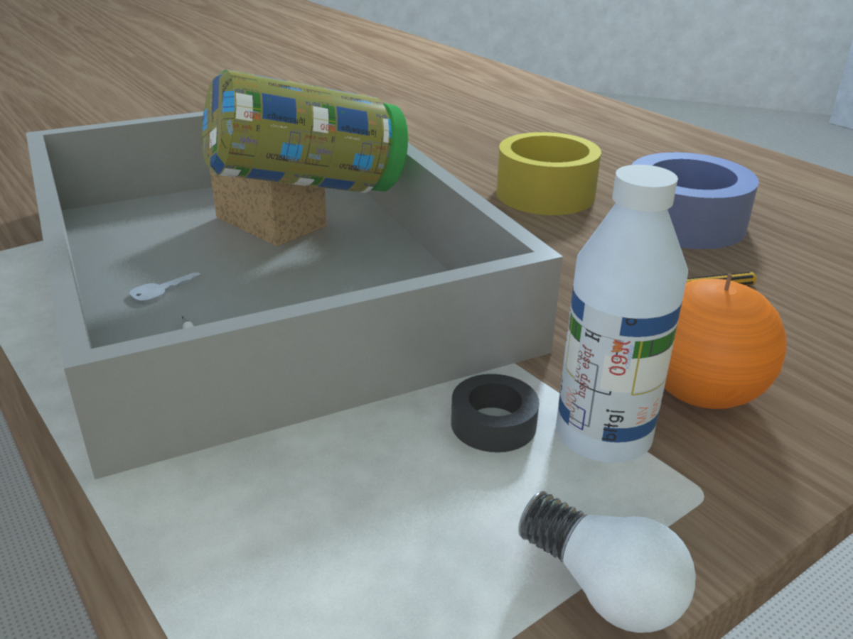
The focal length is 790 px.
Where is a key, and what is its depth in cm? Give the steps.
Location: (158, 290)
Opposite edges: (131, 299), (200, 276)
Span in pixels = sqrt((200 - 131)^2 + (299 - 276)^2) = 73 px
Real span: about 5.6 cm
Depth = focal length * real span / span in pixels = 790 * 5.6 / 73 = 60.6 cm
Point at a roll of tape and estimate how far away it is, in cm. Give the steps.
Location: (546, 178)
Opposite edges: (497, 170), (597, 177)
Span in pixels = sqrt((597 - 497)^2 + (177 - 170)^2) = 100 px
Real span: about 9.4 cm
Depth = focal length * real span / span in pixels = 790 * 9.4 / 100 = 74.3 cm
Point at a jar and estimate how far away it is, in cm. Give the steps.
Location: (301, 134)
Opposite edges: (203, 119), (407, 145)
Span in pixels = sqrt((407 - 203)^2 + (145 - 119)^2) = 206 px
Real span: about 15.8 cm
Depth = focal length * real span / span in pixels = 790 * 15.8 / 206 = 60.6 cm
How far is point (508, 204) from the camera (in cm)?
76.5
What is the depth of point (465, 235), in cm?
60.3
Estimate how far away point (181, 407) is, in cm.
44.1
